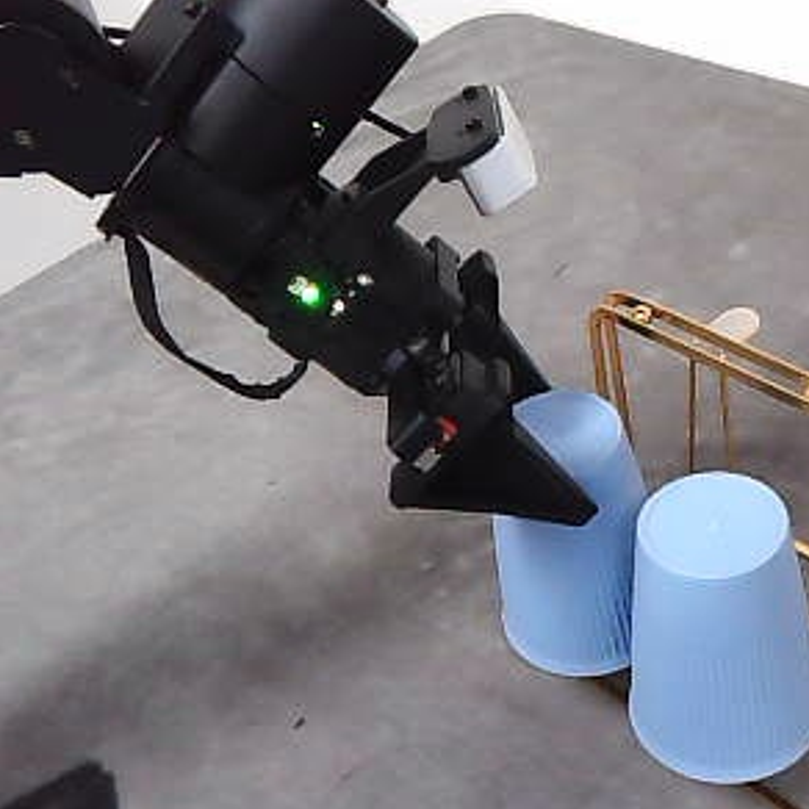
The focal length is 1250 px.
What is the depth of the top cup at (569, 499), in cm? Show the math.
True span ≈ 12.6 cm
Opposite edges: (554, 671), (579, 392)
Apparent span = √((579 - 554)² + (671 - 392)²) = 280 px
Distance = focal length · true span / apparent span = 1250 · 12.6 / 280 = 56.2 cm
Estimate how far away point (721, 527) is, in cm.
45.9
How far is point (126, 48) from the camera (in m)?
0.395
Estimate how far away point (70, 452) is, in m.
0.776
